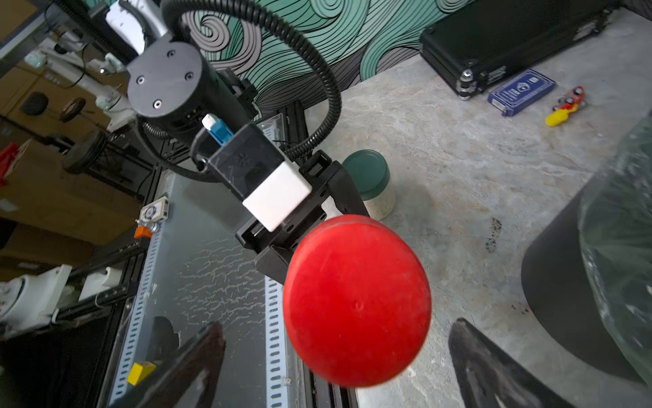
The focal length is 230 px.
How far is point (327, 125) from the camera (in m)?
0.176
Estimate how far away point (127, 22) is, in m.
0.270
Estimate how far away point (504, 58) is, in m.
0.448
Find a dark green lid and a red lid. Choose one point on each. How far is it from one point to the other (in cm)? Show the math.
Dark green lid: at (365, 165), depth ≈ 37.1 cm
Red lid: at (356, 291), depth ≈ 8.6 cm
Offset across the image ≈ 9.8 cm
Depth offset = 37.1 - 8.6 = 28.5 cm
Total distance = sqrt(offset across the image^2 + depth offset^2) = sqrt(9.8^2 + 28.5^2) = 30.1 cm
